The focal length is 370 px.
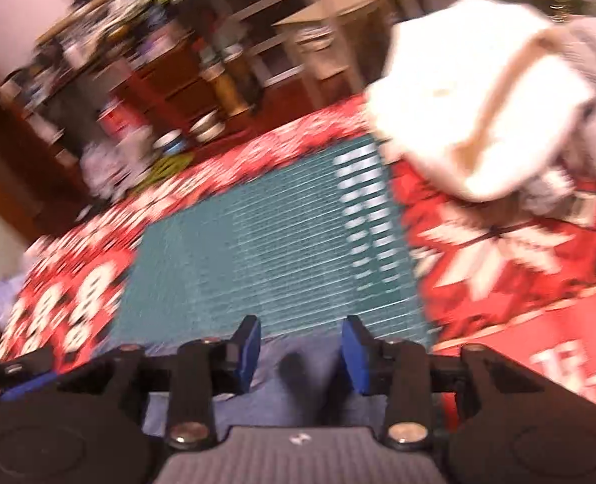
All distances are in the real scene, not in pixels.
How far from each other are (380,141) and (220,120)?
1.654 m

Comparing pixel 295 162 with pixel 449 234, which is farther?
pixel 295 162

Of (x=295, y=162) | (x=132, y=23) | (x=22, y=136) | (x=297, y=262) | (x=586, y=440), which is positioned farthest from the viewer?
(x=22, y=136)

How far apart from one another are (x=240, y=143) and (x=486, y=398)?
1645 mm

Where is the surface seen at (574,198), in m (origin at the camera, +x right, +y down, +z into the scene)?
(0.189, -0.029, 0.202)

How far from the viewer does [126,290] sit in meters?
0.375

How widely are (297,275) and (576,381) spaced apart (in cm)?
20.4

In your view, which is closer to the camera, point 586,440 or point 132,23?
point 586,440

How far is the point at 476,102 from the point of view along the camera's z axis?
19.0 centimetres

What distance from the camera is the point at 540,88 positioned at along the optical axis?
17.7cm

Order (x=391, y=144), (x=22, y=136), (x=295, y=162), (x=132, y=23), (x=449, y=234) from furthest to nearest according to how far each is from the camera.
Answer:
(x=22, y=136) > (x=132, y=23) > (x=295, y=162) > (x=391, y=144) > (x=449, y=234)

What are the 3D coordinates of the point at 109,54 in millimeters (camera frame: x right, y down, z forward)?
(-968, -953, 1555)

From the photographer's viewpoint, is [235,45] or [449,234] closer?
[449,234]

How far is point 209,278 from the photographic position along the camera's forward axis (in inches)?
12.71

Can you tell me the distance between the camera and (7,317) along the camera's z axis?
1.111 meters

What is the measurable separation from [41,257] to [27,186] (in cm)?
251.6

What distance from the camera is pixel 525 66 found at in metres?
0.176

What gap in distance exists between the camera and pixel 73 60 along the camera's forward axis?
157.6cm

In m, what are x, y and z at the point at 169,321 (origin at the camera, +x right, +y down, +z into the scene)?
(-0.114, 0.070, 0.311)

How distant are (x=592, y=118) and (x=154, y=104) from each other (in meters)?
1.894

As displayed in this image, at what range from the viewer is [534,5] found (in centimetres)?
96.6

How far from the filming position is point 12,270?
4.873ft

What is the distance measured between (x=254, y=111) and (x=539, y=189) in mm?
1696
